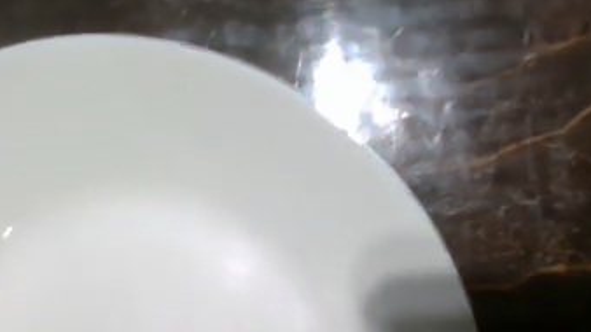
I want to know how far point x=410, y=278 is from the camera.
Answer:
Approx. 19.6 centimetres
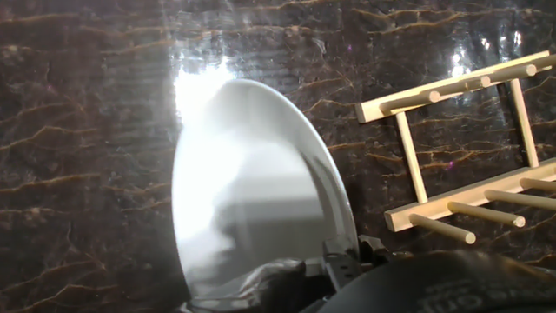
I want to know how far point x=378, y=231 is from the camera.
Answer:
Approx. 40.7 centimetres
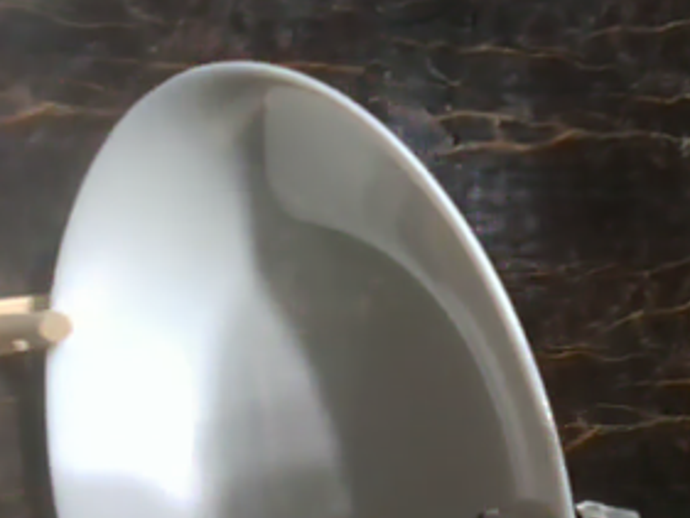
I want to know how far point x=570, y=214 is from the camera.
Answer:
Approx. 54.8 centimetres
